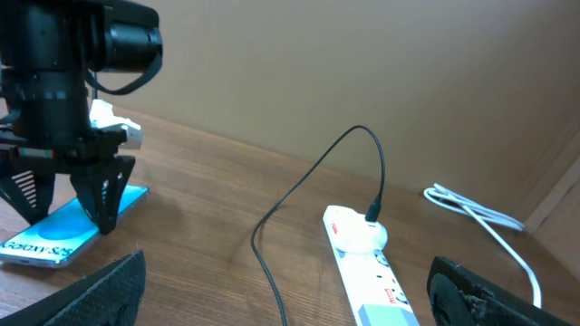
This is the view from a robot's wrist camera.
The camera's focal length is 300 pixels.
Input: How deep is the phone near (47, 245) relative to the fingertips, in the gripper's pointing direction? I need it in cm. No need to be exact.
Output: 14 centimetres
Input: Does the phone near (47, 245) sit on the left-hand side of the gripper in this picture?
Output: Yes
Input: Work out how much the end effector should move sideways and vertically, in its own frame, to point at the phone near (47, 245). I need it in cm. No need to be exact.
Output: Left by 22 centimetres and down by 11 centimetres
